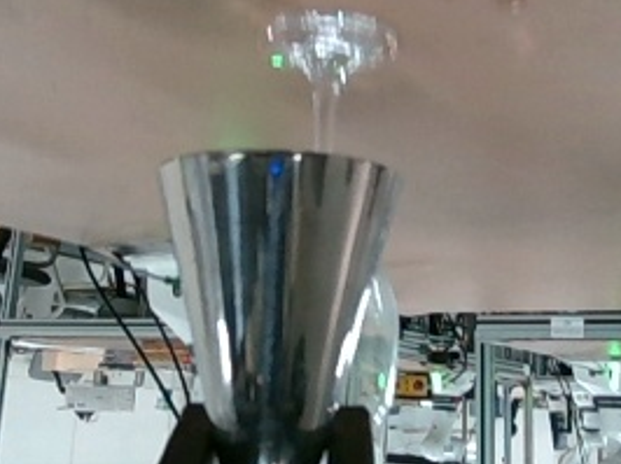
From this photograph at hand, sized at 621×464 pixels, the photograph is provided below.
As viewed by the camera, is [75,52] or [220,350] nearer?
[220,350]

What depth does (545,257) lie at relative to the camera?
3.477 ft

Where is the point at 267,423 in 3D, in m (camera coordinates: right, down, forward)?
(-0.006, 0.028, 0.138)

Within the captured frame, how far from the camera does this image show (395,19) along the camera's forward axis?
1.369 feet

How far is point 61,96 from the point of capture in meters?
0.552

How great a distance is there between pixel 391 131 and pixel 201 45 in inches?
6.91

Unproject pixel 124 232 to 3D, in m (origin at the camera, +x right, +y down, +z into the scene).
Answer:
(-0.207, -0.002, 1.020)

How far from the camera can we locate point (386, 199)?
0.144 m

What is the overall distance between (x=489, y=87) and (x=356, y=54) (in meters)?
0.089

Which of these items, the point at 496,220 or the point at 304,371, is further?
the point at 496,220

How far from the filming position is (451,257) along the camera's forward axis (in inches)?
42.82

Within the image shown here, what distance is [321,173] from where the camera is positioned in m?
0.135

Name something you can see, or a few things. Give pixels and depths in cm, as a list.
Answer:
- shiny metal cone cup (278, 269): 13.6 cm

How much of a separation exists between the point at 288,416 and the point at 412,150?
0.511m

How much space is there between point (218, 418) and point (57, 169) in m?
0.629

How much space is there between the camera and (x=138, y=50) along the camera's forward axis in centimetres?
47.1

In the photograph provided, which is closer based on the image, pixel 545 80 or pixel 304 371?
pixel 304 371

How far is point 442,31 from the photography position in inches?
16.80
